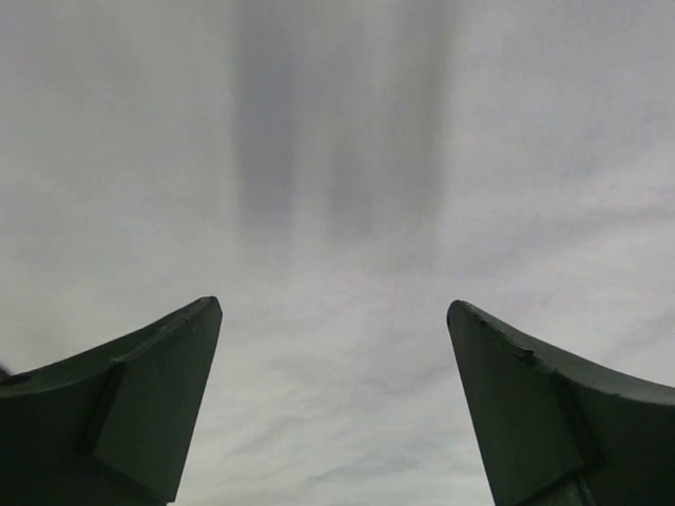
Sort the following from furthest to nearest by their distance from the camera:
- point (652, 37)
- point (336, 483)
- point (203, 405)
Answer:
point (336, 483) → point (203, 405) → point (652, 37)

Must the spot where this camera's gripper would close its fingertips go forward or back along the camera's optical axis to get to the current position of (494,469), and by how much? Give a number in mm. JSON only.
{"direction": "back", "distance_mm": 40}

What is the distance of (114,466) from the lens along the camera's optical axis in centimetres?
7.7

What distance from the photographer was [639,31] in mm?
149

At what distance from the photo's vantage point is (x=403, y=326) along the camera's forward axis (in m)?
0.204

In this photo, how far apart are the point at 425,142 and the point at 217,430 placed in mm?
192

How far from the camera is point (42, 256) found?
183 mm

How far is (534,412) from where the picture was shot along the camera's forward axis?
0.291 feet

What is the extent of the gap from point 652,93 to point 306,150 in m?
0.137

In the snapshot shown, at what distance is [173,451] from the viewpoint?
0.350 feet

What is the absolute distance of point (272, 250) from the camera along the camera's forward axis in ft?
0.605

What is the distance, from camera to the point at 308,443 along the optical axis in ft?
0.789

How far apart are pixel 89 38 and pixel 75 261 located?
3.72 inches

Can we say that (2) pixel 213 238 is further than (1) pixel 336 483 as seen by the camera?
No

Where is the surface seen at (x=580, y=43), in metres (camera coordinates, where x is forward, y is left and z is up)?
(0.150, -0.089, 0.079)

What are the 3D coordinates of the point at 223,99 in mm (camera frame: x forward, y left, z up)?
(156, 44, 60)

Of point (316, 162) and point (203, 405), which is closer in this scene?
point (316, 162)

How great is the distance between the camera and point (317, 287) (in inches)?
7.61

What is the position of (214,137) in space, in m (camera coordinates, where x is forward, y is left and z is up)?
(0.162, 0.049, 0.047)

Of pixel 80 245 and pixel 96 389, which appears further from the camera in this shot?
pixel 80 245

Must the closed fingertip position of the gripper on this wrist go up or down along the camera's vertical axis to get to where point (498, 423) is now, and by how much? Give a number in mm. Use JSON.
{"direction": "down", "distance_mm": 24}

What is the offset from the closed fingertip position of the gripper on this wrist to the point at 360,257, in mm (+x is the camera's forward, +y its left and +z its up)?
(38, -11, 19)

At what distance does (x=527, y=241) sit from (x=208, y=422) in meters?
0.194

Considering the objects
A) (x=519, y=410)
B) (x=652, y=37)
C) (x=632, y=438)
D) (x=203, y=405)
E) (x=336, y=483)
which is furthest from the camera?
(x=336, y=483)

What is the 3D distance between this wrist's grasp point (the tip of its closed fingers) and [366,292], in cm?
4.9

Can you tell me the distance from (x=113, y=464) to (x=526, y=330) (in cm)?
19.0

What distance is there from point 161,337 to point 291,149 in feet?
0.308
